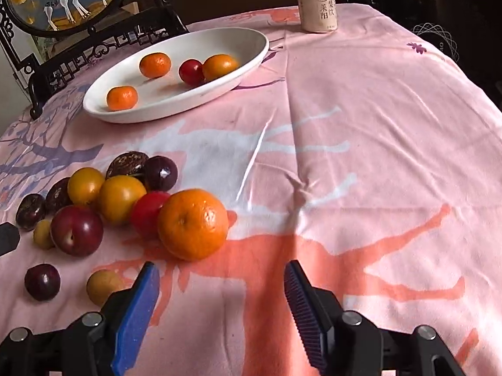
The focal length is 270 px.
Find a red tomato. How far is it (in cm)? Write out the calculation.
Position in the image: (145, 211)
Endpoints: (140, 235), (154, 191)
Apparent span = √((154 − 140)² + (235 − 191)²) = 46 px
True span ≈ 3.0 cm
Distance = focal length × true span / apparent span = 270 × 3.0 / 46 = 17.6 cm
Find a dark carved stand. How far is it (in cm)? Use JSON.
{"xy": [155, 24], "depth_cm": 48.9}
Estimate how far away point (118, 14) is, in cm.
101.3
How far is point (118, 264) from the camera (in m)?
0.17
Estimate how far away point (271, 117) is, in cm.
23.4
